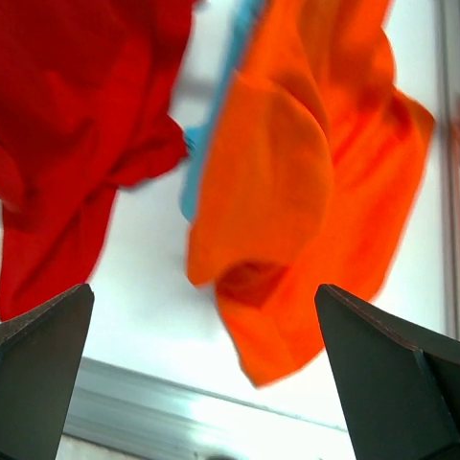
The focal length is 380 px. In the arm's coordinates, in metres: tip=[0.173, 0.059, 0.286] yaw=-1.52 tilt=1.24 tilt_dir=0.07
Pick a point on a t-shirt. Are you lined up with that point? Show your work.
T-shirt: at (39, 115)
Spot straight below the gripper: (221, 357)
Error right in the picture ≈ -0.218 m
Error up in the picture ≈ 0.280 m
Picture right, in the arm's axes = (cos(yaw), sin(yaw)) = (cos(-1.52), sin(-1.52)) = (0.051, -0.999)
Picture up, in the arm's axes = (-sin(yaw), cos(yaw)) = (0.999, 0.051)
Move = error right × picture right + error up × picture up = -0.218 × (0.051, -0.999) + 0.280 × (0.999, 0.051) = (0.269, 0.232) m
Target = tip + move = (0.173, 0.059) + (0.269, 0.232) = (0.442, 0.291) m
Distance to move = √(0.269² + 0.232²) = 0.355 m
Lined up (within 0.02 m)? 0.355 ≥ 0.02, so no
